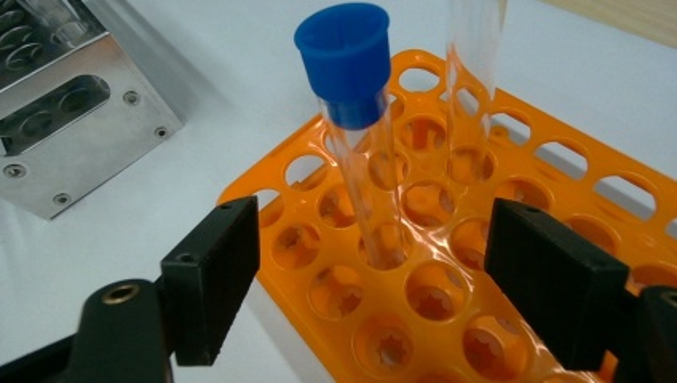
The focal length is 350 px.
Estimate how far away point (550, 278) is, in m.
0.07
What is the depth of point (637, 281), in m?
0.10
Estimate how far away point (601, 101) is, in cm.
18.9
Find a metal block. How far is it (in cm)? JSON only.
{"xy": [88, 117], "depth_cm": 19.4}
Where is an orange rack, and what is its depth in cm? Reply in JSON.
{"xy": [417, 323], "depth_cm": 10.6}
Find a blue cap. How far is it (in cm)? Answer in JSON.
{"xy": [342, 35], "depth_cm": 5.9}
